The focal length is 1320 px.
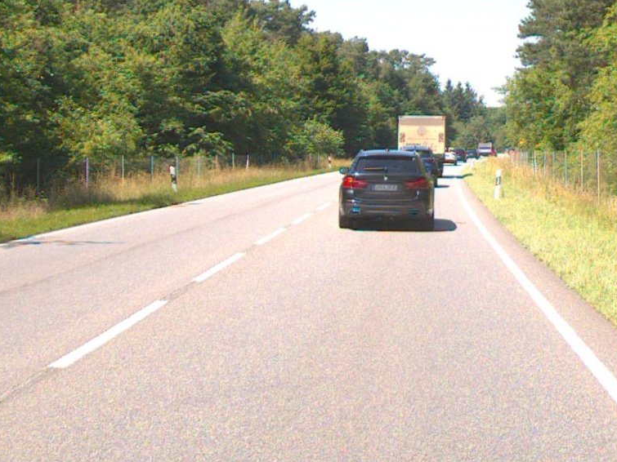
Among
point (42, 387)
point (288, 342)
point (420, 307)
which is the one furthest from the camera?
point (420, 307)

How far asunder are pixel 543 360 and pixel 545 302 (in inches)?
147

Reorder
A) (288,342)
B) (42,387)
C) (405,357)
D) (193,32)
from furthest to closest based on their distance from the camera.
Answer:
1. (193,32)
2. (288,342)
3. (405,357)
4. (42,387)

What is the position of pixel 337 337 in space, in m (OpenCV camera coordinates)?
(0.24, 0.82, 10.87)

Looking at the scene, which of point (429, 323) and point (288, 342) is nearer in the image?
point (288, 342)

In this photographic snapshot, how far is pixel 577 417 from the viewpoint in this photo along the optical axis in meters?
7.58

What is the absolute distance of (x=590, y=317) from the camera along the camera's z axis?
11976 mm

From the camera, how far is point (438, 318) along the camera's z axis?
1209 centimetres

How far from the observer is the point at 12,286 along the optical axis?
1485cm

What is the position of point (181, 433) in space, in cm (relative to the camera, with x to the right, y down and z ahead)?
(-67, 103, 728)

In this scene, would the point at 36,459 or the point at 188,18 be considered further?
the point at 188,18

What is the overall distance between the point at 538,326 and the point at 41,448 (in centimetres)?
557

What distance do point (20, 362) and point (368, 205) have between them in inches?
590

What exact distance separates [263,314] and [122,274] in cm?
415

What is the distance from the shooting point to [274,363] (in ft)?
31.4

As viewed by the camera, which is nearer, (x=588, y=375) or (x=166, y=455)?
(x=166, y=455)

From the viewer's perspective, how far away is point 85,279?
1559 centimetres

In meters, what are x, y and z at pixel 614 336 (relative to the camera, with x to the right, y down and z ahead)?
(2.54, 0.84, 10.82)

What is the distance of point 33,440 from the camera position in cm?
704

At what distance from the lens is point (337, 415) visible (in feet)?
25.3

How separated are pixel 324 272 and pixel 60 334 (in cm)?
593

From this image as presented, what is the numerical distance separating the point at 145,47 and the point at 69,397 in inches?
2884

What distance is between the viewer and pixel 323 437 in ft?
23.5
